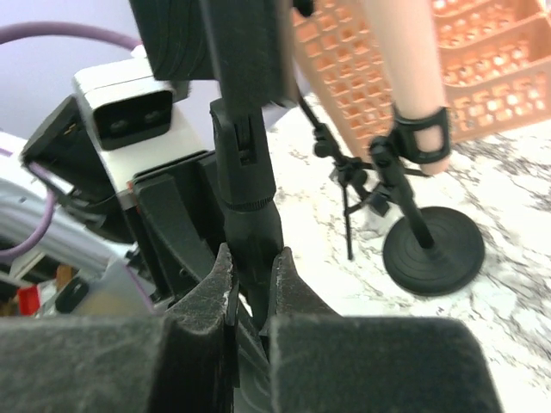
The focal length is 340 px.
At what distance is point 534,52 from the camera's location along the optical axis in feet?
1.384

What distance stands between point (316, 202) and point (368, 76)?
214 mm

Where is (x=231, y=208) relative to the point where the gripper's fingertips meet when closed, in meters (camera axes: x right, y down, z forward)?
(-0.011, -0.020, -0.026)

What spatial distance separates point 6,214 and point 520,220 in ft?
2.665

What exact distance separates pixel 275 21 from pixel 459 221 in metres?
0.373

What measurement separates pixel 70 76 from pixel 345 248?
1.821 ft

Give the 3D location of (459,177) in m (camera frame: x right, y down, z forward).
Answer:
(0.234, -0.041, 0.433)

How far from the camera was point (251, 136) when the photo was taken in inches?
4.38

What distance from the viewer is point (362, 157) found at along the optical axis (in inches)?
20.08

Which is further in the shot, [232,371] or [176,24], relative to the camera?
[176,24]

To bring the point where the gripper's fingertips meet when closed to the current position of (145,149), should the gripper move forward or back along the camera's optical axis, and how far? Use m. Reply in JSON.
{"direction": "forward", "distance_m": 0.047}

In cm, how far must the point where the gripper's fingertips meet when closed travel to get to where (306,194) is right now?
42.8

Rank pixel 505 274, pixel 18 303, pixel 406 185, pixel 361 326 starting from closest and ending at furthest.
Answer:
pixel 361 326 < pixel 406 185 < pixel 505 274 < pixel 18 303

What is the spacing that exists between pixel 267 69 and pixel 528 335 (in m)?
0.356

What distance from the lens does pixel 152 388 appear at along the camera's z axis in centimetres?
4.0

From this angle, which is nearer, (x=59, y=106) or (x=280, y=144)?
(x=59, y=106)

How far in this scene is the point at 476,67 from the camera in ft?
1.483

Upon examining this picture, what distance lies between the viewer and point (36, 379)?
0.099ft

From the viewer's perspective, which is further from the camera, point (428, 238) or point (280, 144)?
point (280, 144)

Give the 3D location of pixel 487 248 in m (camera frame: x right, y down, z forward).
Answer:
(0.231, 0.043, 0.368)

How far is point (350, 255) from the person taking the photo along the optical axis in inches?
17.81

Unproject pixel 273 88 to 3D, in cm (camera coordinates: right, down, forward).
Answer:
(-0.1, -3.4, 9.4)

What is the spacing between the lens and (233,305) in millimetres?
83

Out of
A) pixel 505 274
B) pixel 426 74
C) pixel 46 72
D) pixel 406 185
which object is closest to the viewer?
pixel 426 74

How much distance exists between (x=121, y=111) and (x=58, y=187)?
0.608 feet

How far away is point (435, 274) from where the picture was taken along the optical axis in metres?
0.367

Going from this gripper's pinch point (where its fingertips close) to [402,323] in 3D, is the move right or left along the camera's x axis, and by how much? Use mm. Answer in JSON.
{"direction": "right", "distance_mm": 18}
